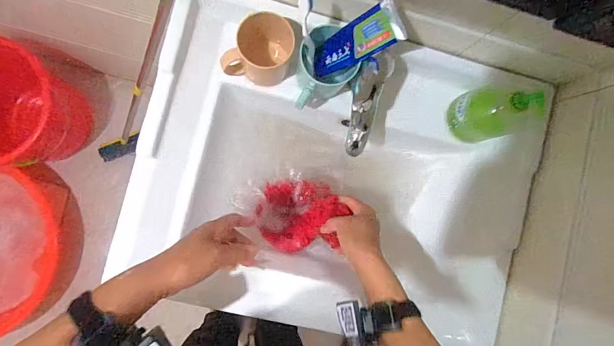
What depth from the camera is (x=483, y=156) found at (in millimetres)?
606

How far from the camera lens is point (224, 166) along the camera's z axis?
60.8 cm

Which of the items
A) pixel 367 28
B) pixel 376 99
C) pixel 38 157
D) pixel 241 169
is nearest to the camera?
pixel 367 28

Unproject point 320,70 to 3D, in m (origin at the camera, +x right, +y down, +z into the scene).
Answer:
(0.020, -0.157, 0.537)

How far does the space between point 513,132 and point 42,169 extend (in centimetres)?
132.5

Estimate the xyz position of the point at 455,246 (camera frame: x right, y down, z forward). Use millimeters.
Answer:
(267, 131, 629)

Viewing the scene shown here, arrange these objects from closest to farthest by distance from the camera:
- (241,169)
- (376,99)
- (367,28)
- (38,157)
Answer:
1. (367,28)
2. (376,99)
3. (241,169)
4. (38,157)

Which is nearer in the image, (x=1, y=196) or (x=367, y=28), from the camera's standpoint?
(x=367, y=28)

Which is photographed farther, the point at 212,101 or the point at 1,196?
the point at 1,196

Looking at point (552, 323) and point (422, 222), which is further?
point (422, 222)

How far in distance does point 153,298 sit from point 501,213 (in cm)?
54.6

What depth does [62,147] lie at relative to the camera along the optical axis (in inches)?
45.44

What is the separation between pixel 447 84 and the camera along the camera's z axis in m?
0.59

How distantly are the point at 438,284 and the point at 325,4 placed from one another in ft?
1.66

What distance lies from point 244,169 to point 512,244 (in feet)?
1.54

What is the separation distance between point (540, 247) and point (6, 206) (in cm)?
156.0

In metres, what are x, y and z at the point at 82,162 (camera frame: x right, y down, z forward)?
(-0.773, -0.034, 1.209)

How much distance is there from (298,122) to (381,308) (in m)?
0.35

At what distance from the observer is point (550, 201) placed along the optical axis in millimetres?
540

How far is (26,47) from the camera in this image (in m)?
1.08

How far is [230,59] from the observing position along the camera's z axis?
1.649 ft

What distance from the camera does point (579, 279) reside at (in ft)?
1.52

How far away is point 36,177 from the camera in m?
1.14
